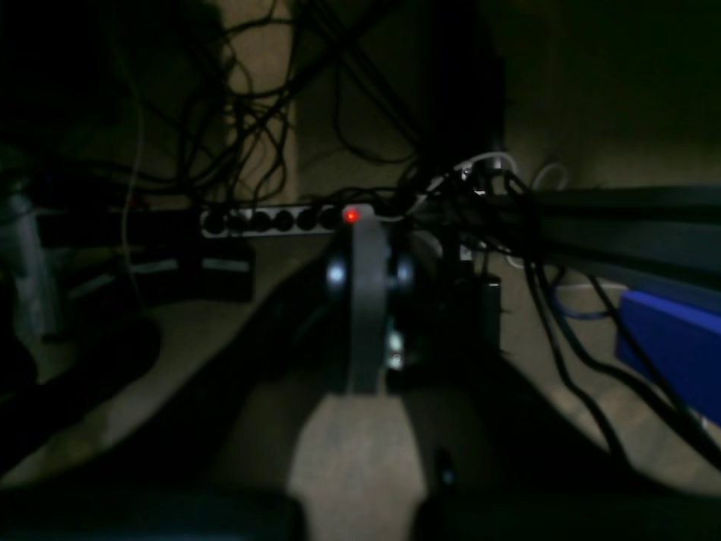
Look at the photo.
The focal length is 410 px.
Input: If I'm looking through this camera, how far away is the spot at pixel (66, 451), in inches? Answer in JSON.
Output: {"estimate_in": 34.7}
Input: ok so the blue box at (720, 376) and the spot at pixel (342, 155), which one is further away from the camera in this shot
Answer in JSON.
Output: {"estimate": "spot at pixel (342, 155)"}
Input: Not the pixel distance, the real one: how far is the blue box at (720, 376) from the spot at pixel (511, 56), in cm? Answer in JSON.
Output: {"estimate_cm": 77.3}
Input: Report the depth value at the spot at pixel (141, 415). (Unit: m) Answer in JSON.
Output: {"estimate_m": 0.861}
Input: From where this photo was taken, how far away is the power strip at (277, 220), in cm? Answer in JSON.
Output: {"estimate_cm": 70.3}
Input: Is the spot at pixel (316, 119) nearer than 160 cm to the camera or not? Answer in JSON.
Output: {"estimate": true}
